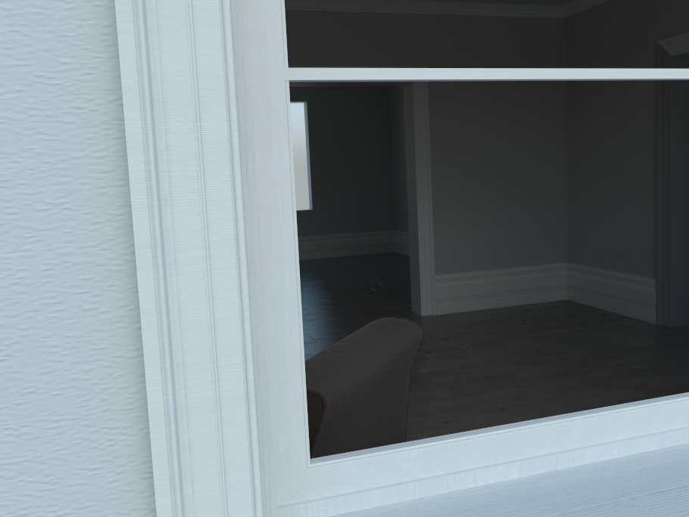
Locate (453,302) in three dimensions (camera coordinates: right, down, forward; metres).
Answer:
(0.99, 0.40, 6.08)

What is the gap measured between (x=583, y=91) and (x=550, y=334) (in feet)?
7.59

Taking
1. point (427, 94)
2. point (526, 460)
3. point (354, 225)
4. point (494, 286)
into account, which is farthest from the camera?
point (354, 225)

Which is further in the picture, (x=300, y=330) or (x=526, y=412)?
(x=526, y=412)

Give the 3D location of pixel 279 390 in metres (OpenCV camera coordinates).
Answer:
(-0.10, 0.20, 1.02)

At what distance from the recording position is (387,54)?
569 cm

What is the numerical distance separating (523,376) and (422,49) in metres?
3.05

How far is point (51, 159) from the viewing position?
0.77 metres

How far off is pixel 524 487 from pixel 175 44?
87cm

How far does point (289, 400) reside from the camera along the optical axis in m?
1.03

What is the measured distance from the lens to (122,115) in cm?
79

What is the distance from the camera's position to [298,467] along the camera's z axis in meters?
1.05

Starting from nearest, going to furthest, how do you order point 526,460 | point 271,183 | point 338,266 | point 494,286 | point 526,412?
point 271,183 → point 526,460 → point 526,412 → point 494,286 → point 338,266

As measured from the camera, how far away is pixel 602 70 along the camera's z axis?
3.70 feet

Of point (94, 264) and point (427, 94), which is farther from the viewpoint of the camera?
point (427, 94)

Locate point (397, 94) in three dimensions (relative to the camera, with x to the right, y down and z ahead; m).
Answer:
(0.81, -2.55, 10.31)

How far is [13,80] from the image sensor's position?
0.75 m

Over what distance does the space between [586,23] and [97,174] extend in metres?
5.95

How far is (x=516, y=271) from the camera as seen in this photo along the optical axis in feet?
20.5

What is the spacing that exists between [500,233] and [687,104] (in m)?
1.90

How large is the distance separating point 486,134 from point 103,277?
18.3 ft

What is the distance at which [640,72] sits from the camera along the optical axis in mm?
1149

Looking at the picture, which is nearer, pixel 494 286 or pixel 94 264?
pixel 94 264
